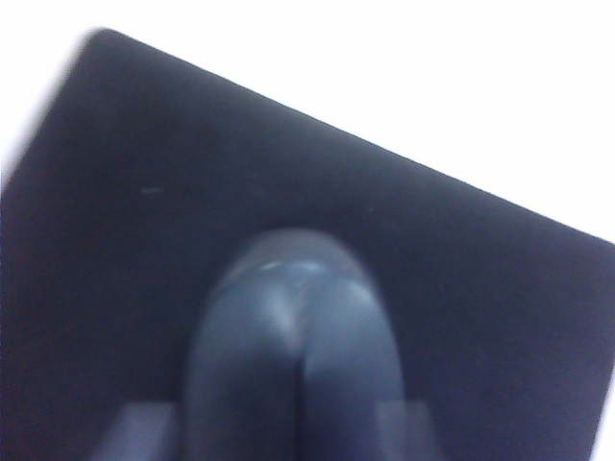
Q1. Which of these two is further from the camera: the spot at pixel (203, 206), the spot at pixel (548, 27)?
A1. the spot at pixel (548, 27)

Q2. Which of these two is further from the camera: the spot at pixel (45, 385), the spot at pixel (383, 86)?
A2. the spot at pixel (383, 86)

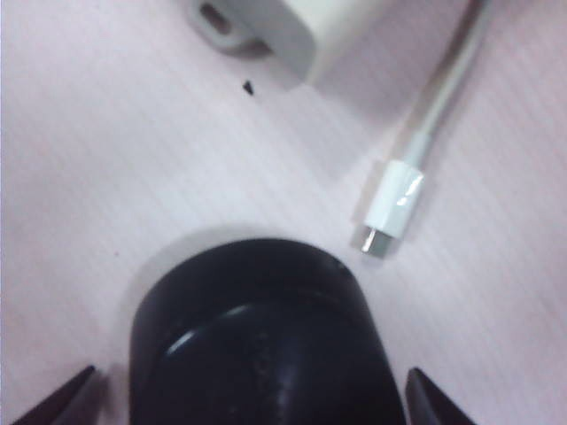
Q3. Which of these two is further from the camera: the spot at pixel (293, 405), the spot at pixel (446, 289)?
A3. the spot at pixel (446, 289)

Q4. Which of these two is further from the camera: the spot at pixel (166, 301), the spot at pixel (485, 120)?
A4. the spot at pixel (485, 120)

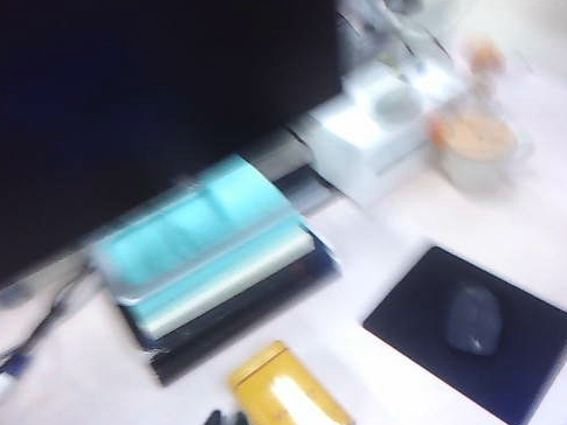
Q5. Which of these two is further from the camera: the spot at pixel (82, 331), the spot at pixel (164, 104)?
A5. the spot at pixel (82, 331)

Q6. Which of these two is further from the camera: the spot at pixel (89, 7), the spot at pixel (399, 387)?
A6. the spot at pixel (399, 387)

